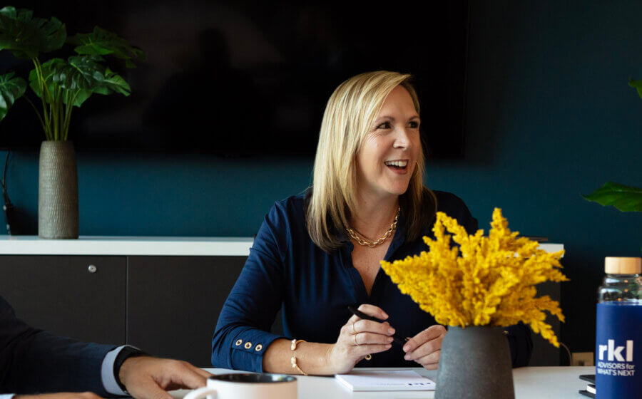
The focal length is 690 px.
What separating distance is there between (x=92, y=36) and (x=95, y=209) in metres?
0.76

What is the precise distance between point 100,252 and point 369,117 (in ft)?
3.97

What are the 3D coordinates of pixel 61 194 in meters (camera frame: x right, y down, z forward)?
(-0.96, -0.02, 2.56)

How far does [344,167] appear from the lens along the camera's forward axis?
5.82ft

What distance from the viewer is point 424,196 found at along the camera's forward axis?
1800 millimetres

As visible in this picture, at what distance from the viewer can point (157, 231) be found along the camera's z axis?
2969 mm

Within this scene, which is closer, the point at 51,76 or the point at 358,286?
the point at 358,286

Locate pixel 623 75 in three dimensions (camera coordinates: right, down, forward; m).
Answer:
(1.37, -0.56, 3.14)

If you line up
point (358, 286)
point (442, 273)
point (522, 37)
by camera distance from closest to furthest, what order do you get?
point (442, 273) → point (358, 286) → point (522, 37)

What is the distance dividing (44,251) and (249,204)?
883mm

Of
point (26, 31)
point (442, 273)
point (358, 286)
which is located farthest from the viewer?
point (26, 31)

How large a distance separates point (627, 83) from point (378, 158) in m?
1.92

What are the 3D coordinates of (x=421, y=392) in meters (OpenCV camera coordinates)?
(0.16, 0.30, 1.07)

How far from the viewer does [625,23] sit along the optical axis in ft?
10.3

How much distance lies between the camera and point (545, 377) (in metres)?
1.21

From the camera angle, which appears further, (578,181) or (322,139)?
(578,181)

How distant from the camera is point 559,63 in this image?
3.13 metres

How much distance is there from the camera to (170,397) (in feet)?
3.29

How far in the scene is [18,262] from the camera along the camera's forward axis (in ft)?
7.97

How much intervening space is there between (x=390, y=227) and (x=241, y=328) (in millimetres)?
506

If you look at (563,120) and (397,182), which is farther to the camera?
(563,120)

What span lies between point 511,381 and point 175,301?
1819 mm

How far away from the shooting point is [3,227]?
291 cm
